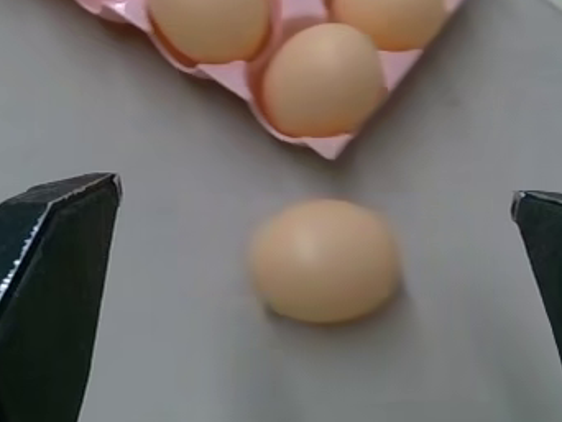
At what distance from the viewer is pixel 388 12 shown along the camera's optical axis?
232mm

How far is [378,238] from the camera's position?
18.9 centimetres

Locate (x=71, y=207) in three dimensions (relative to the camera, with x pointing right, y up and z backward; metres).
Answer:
(-0.025, 0.000, -0.078)

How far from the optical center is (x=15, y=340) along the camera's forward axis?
62mm

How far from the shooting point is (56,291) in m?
0.07

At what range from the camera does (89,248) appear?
3.35 inches

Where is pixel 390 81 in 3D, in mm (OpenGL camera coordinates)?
(40, 47, -233)

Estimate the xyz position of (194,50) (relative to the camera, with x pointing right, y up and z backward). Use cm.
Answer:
(-3.1, 5.8, -23.0)

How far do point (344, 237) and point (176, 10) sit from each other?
10.3cm

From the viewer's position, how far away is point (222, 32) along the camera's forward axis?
8.90 inches

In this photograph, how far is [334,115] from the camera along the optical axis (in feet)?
0.73

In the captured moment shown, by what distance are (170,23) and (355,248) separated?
0.11 m

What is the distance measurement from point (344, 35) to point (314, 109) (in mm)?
27

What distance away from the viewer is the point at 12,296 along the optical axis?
2.43 inches

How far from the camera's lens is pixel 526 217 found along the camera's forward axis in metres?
0.10
